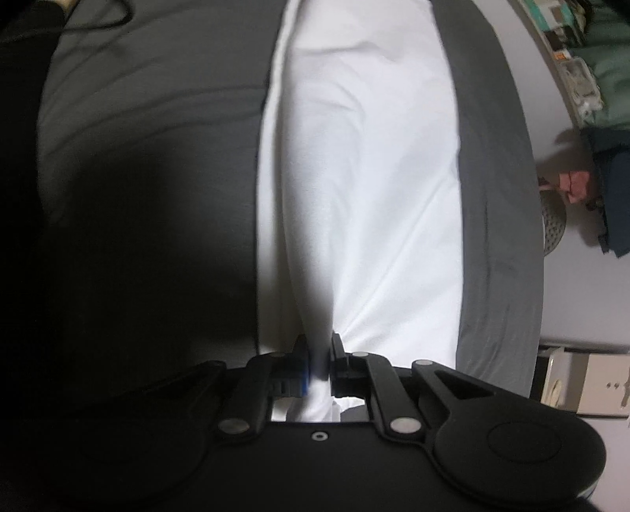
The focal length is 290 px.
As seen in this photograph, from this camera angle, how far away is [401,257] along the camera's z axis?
0.192m

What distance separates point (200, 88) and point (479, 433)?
7.46 inches

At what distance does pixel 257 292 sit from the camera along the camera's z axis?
0.529 feet

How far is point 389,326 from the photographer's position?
7.02 inches

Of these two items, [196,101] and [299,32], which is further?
[299,32]

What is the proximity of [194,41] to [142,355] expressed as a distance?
7.29 inches

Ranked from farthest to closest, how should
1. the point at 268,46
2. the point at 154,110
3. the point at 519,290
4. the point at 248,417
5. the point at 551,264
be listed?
the point at 551,264 > the point at 519,290 > the point at 268,46 > the point at 154,110 > the point at 248,417

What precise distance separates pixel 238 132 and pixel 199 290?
91mm

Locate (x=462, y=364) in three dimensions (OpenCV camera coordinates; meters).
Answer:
(0.153, 0.097, 0.276)

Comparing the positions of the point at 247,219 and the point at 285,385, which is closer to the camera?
the point at 285,385

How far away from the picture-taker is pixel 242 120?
148mm

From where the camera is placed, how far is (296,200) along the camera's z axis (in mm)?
150

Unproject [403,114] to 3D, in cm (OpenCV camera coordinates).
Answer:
(6.6, -12.6, 19.8)

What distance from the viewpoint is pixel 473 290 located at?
284 mm

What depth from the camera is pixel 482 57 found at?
0.373 meters

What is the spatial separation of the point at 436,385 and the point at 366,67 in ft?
0.715

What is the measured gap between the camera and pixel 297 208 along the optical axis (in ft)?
0.493

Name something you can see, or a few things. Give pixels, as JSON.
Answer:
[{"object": "shelf", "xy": [558, 73]}]
